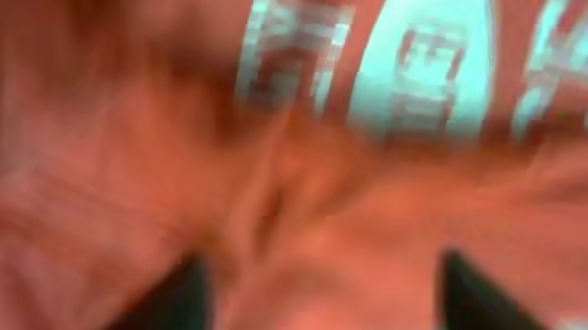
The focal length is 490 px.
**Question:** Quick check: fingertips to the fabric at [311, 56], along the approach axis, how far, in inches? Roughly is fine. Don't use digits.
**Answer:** Five inches

